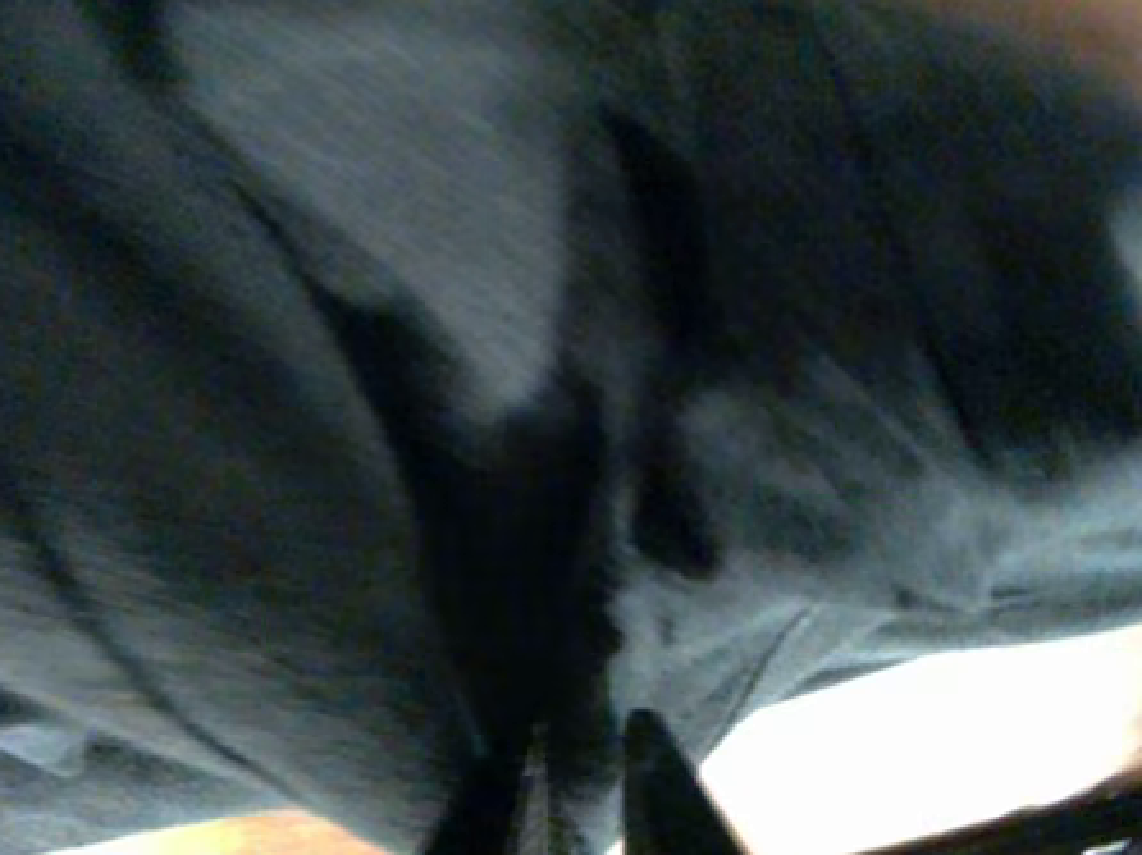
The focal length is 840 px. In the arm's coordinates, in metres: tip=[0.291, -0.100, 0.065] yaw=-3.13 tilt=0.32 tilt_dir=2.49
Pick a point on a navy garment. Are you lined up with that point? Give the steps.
Navy garment: at (431, 372)
Where the gripper would land: (495, 439)
Offset right in the image ≈ -0.009 m
Offset up in the image ≈ 0.013 m
Image right, in the arm's axes = (cos(yaw), sin(yaw)) = (cos(-3.13), sin(-3.13)) = (-1.000, -0.012)
Image up, in the arm's axes = (-sin(yaw), cos(yaw)) = (0.012, -1.000)
Move = offset right × image right + offset up × image up = -0.009 × (-1.000, -0.012) + 0.013 × (0.012, -1.000) = (0.009, -0.013) m
New position = tip + move = (0.291, -0.100) + (0.009, -0.013) = (0.300, -0.113) m
Length of the move = √(0.009² + (-0.013)²) = 0.016 m
Lined up (within 0.02 m)? 0.016 < 0.02, so yes
